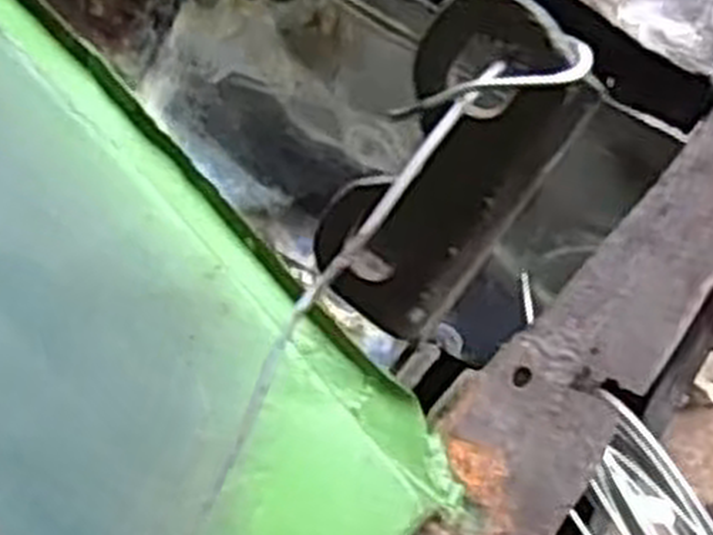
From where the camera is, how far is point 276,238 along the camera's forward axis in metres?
0.455

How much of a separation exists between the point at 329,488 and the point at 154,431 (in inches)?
1.88

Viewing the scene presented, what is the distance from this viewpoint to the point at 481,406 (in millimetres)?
330

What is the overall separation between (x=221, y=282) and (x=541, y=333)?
0.101 m

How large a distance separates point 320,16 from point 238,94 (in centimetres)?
4.5

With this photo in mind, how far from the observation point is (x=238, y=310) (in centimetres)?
29.7

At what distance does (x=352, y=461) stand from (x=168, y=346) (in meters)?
0.057

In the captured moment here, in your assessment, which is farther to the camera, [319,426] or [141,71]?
[141,71]

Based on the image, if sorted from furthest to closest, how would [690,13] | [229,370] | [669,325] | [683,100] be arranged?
1. [690,13]
2. [683,100]
3. [669,325]
4. [229,370]

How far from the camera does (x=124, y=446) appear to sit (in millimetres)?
281

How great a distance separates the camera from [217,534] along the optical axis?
0.275m

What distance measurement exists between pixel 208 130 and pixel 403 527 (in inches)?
9.15

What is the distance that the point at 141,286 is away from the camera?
0.297 metres

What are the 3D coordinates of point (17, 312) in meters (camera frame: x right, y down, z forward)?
(-0.090, 0.012, 0.292)

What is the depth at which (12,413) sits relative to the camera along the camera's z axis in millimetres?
282

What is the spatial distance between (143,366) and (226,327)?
0.080 feet

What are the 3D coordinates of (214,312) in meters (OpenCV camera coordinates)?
(-0.038, 0.012, 0.296)

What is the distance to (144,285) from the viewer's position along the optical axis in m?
0.297

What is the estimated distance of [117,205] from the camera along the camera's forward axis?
30.6cm

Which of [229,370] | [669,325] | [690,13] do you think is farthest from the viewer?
[690,13]

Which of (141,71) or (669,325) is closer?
(669,325)

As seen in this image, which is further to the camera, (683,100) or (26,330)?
(683,100)

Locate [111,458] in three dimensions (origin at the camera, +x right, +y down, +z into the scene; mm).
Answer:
(-63, 49, 280)
